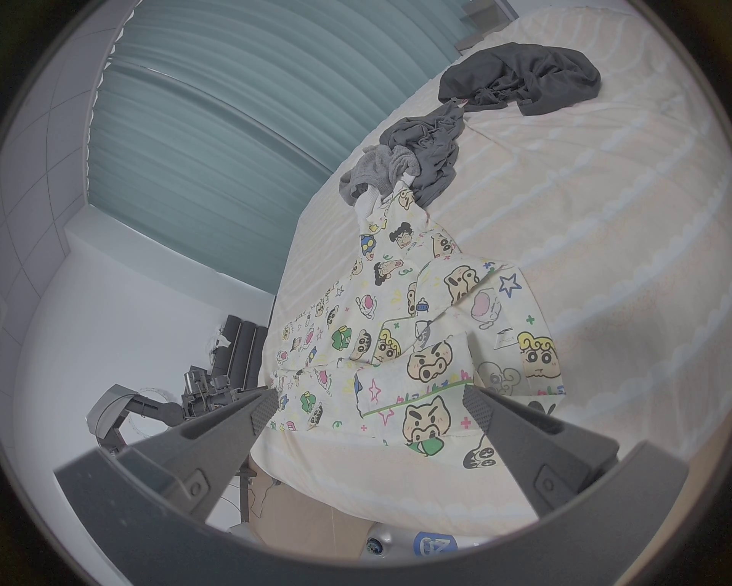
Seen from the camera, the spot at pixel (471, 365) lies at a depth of 0.15 m.
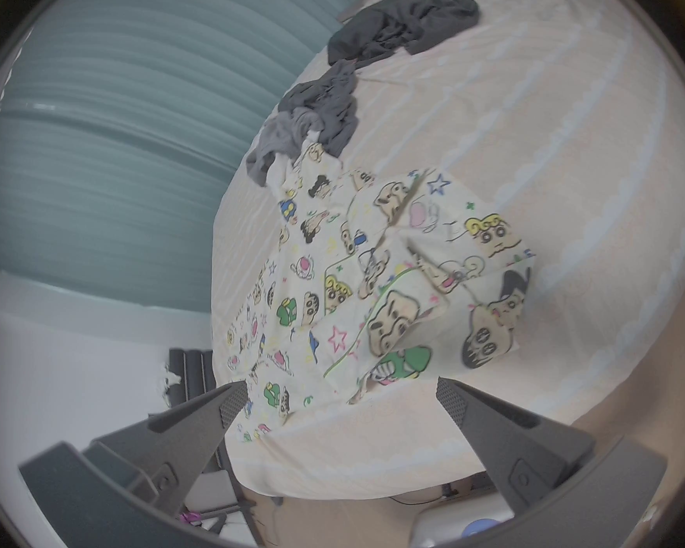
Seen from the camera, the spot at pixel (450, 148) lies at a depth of 0.19 m.
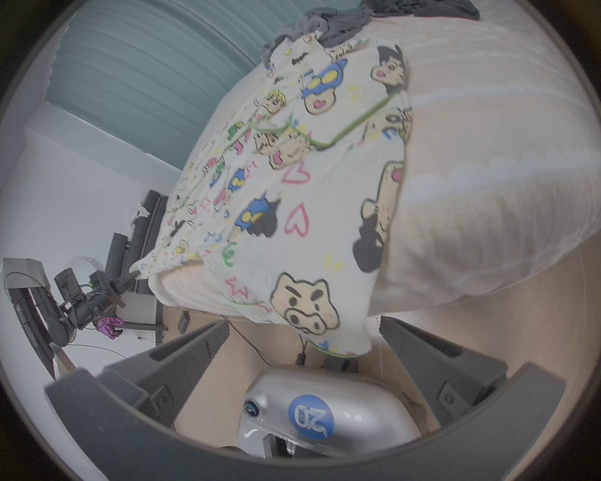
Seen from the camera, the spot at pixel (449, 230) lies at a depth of 0.07 m.
